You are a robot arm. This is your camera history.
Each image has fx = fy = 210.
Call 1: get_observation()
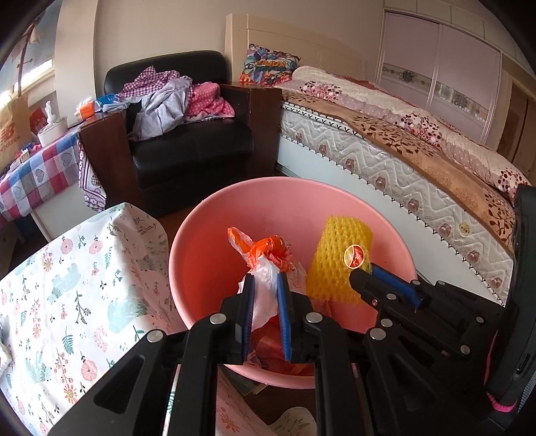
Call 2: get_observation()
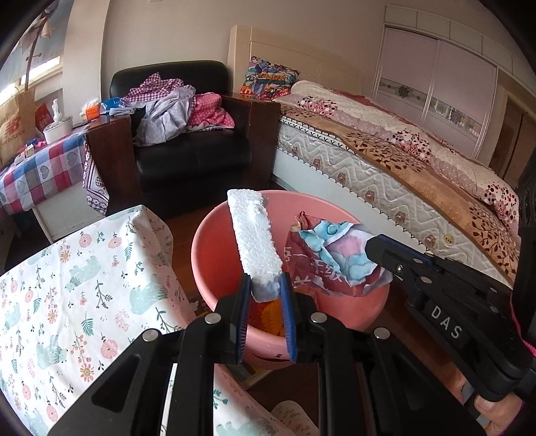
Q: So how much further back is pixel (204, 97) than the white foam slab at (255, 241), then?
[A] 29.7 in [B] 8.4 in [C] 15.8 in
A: A
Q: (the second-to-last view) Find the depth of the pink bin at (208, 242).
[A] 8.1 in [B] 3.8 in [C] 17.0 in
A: A
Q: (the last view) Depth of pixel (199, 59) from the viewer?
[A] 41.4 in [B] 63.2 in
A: A
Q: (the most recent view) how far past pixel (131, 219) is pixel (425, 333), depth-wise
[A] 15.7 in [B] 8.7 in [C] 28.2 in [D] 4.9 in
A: A
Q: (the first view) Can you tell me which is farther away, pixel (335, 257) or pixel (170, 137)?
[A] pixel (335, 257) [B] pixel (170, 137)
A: B
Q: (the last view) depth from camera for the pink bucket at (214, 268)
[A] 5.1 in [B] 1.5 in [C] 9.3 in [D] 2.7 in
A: C
